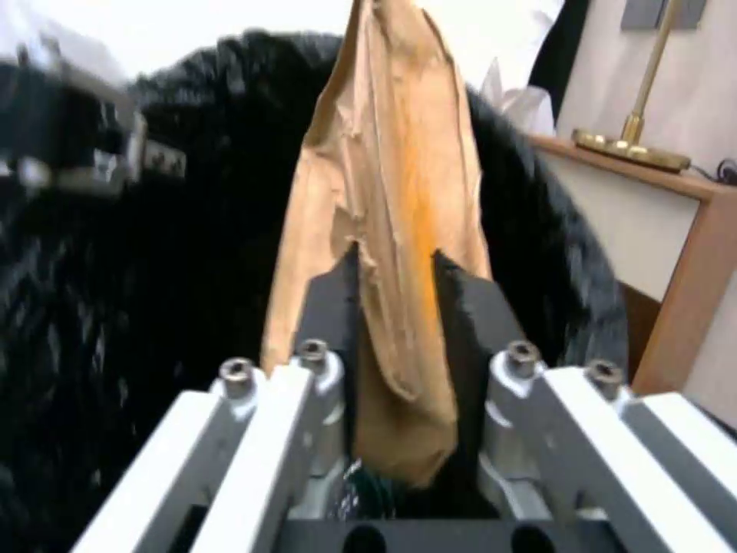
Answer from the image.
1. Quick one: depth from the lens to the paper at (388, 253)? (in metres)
Roughly 0.134 metres.
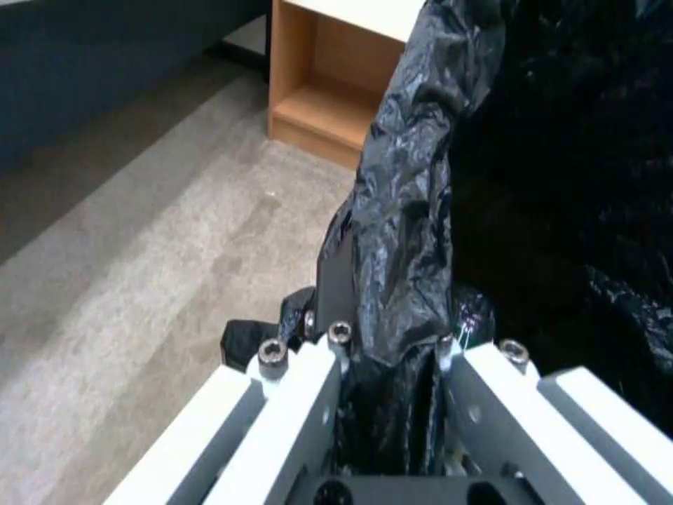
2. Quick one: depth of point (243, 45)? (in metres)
Roughly 1.222 metres.
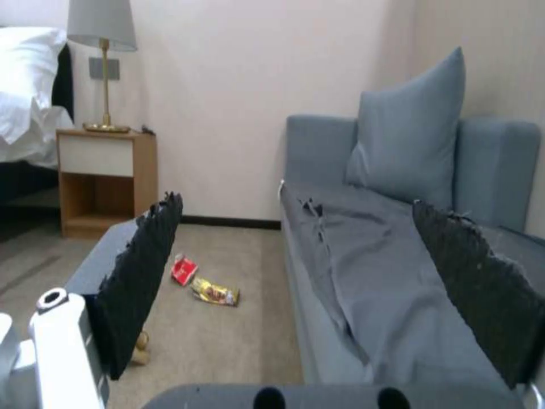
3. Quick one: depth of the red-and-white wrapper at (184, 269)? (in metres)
Roughly 1.244 metres.
